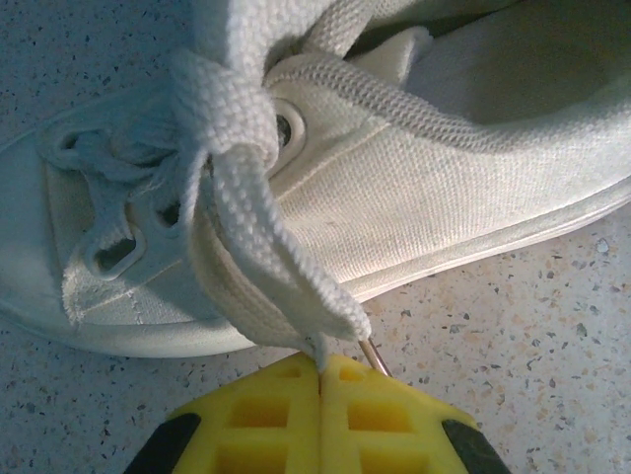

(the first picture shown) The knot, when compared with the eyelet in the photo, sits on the right.
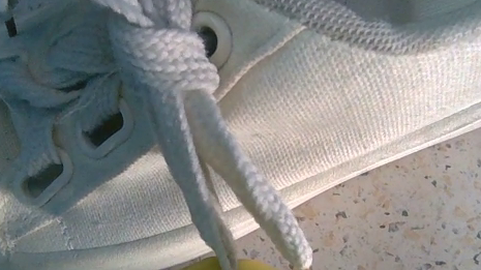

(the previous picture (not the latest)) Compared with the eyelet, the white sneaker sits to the right in the photo.
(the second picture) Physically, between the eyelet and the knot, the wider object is the knot.
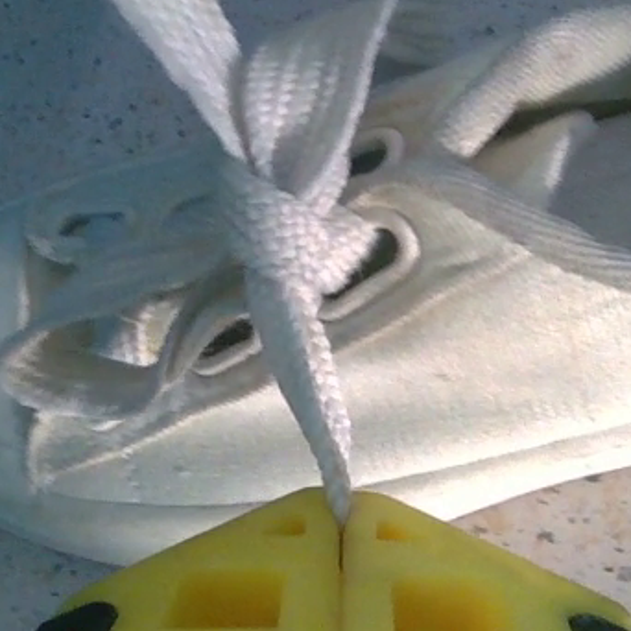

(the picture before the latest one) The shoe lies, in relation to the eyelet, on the right side of it in the image.
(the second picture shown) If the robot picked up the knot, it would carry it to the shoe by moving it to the right in the frame.
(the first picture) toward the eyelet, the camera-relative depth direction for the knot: farther
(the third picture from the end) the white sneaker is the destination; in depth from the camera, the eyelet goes closer
